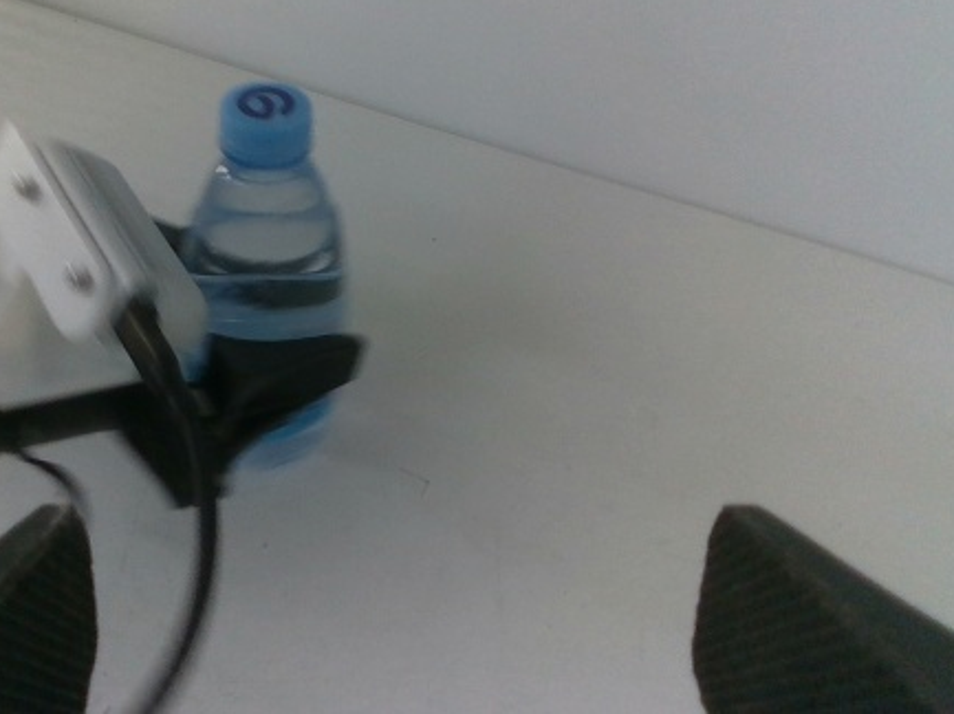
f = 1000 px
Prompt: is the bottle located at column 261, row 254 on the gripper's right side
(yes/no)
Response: no

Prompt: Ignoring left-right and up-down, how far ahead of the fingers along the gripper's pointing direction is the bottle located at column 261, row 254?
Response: ~22.6 cm

